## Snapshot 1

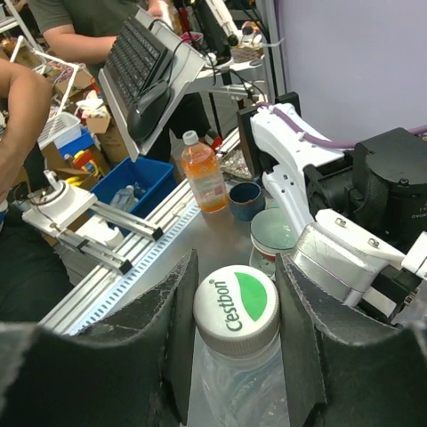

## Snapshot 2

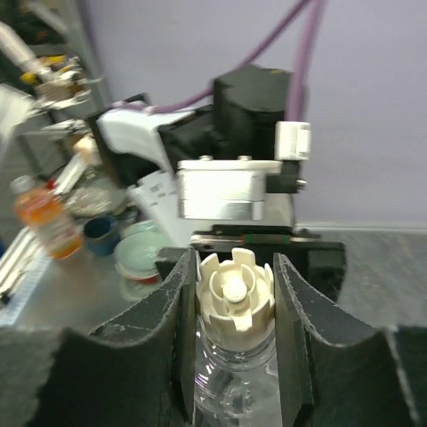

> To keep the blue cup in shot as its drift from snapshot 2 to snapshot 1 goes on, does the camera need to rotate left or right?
Right
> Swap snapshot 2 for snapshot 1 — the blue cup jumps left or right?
Right
